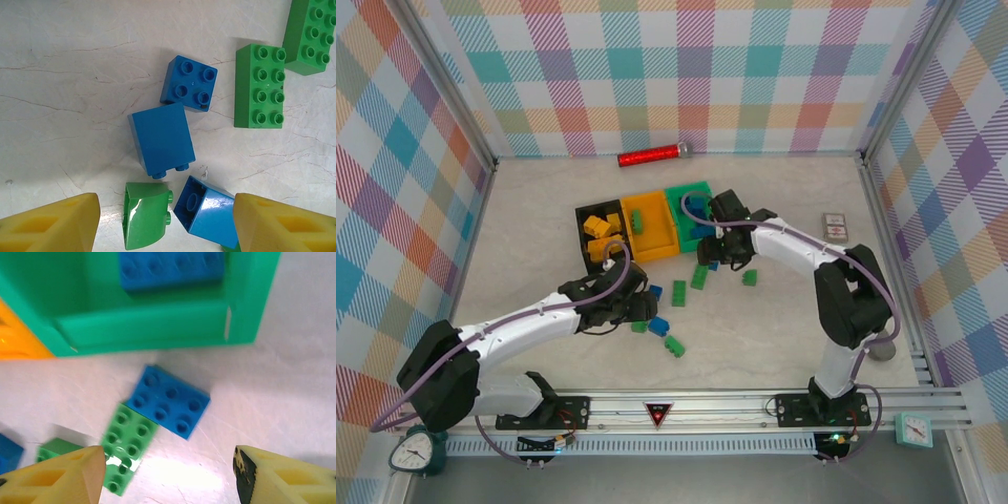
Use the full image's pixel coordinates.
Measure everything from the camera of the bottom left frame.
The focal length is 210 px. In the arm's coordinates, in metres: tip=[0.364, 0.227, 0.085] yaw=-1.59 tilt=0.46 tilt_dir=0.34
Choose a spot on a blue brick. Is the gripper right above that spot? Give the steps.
Blue brick: pixel (169, 401)
Spot straight below the gripper: (179, 430)
Offset right in the image ~ -0.007 m
Offset up in the image ~ 0.019 m
Image right, in the arm's axes = (cos(yaw), sin(yaw)) = (cos(-1.59), sin(-1.59)) = (-0.019, -1.000)
Image up, in the arm's axes = (-sin(yaw), cos(yaw)) = (1.000, -0.019)
Move = offset right * image right + offset up * image up = -0.007 * (-0.019, -1.000) + 0.019 * (1.000, -0.019) = (0.019, 0.007) m
Goal = tip + move = (0.364, 0.227) + (0.019, 0.007) = (0.383, 0.234) m
Length of the move = sqrt(0.019**2 + 0.007**2) = 0.02025 m
Lined up (within 0.02 m)? 0.02025 >= 0.02, so no
